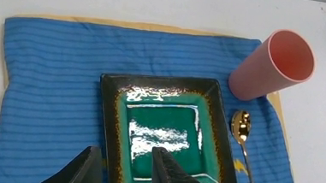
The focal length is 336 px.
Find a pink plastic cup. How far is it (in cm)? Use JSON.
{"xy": [272, 65], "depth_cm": 48.1}
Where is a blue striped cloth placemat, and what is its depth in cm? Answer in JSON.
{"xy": [50, 95], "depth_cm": 49.0}
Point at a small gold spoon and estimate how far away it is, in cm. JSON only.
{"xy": [240, 126], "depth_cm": 56.8}
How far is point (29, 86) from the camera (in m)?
0.478
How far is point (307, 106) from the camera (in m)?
0.644
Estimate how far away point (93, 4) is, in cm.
56.9
